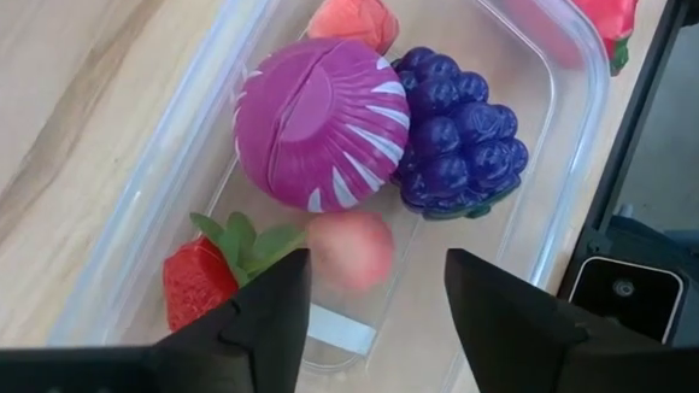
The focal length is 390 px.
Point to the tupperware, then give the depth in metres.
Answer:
(567, 138), 0.205 metres

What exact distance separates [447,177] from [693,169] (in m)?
1.633

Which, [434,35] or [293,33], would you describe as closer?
[293,33]

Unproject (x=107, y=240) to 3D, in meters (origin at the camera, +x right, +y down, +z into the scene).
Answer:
(-0.079, 0.014, 0.127)

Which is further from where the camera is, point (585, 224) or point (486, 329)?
point (585, 224)

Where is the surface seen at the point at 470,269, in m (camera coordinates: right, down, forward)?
(0.028, 0.017, 0.090)

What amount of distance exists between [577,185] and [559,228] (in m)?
0.026

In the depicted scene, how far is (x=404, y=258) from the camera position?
169mm

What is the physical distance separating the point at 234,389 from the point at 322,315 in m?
0.105

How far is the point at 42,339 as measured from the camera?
120 mm

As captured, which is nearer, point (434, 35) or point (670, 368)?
point (670, 368)

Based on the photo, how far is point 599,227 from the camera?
0.216 m

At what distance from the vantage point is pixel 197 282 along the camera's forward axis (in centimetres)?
10.9

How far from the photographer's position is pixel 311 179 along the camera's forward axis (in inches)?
4.11

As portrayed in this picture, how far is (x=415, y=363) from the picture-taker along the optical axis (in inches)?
6.75

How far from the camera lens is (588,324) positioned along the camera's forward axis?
63mm

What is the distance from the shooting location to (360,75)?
10.4cm
